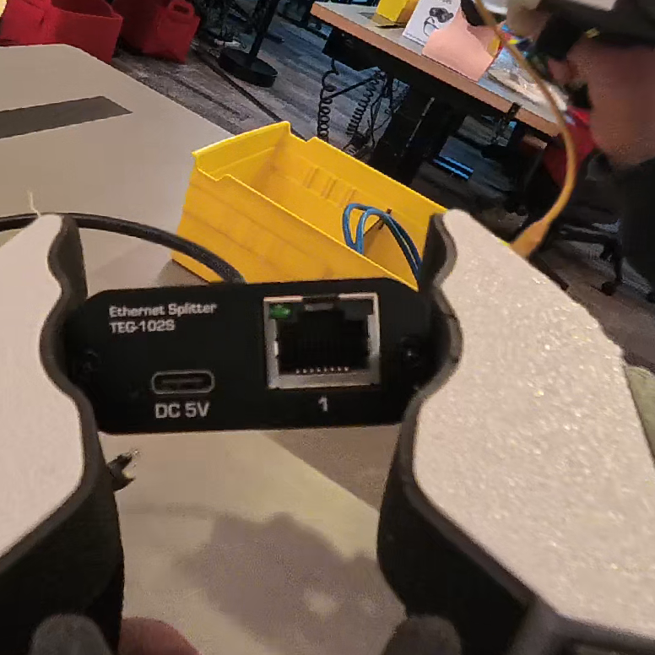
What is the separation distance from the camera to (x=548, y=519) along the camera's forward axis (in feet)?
0.243

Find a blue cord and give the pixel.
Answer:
[383,232]

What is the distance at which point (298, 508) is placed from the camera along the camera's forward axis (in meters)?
0.430

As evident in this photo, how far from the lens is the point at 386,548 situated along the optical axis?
7.9 centimetres

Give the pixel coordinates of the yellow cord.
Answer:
(567, 182)

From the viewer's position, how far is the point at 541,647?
66mm

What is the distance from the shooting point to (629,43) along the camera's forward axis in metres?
0.433

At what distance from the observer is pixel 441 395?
87 mm

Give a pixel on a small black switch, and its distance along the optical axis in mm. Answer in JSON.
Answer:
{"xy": [251, 355], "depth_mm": 97}

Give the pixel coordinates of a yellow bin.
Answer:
[282,206]

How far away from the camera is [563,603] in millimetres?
67

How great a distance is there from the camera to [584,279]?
141.16 inches
